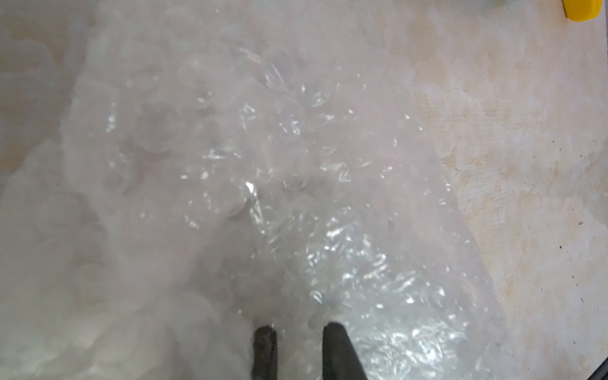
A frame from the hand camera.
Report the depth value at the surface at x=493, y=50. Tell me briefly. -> Maybe 32.9 cm.
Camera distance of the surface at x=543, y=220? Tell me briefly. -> That's 40.0 cm.
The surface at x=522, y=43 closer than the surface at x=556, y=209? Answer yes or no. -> yes
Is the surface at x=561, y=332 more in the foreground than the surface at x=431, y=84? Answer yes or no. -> no
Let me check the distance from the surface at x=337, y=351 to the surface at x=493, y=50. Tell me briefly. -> Looks like 34.2 cm.
